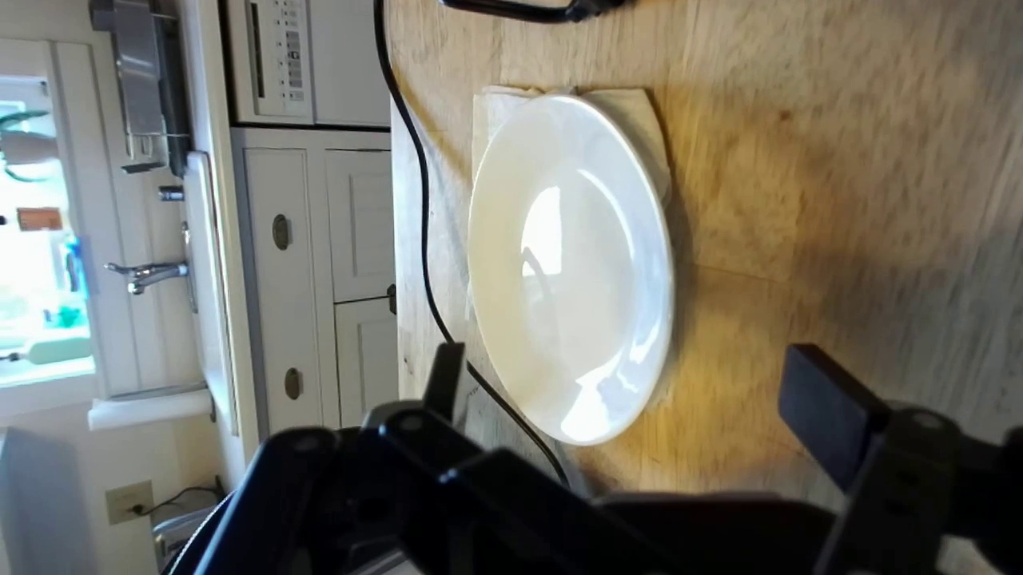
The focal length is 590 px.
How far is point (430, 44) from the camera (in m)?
0.408
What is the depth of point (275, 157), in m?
1.253
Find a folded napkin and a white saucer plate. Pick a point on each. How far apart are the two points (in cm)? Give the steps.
Folded napkin: pixel (643, 124), depth ≈ 24.9 cm
White saucer plate: pixel (572, 267), depth ≈ 30.4 cm
Difference in the image plane ≈ 6.4 cm
Depth difference = 30.4 − 24.9 = 5.5 cm
Total distance = √(difference in the image plane² + depth difference²) = √(6.4² + 5.5²) = 8.4 cm
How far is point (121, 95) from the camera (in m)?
1.447
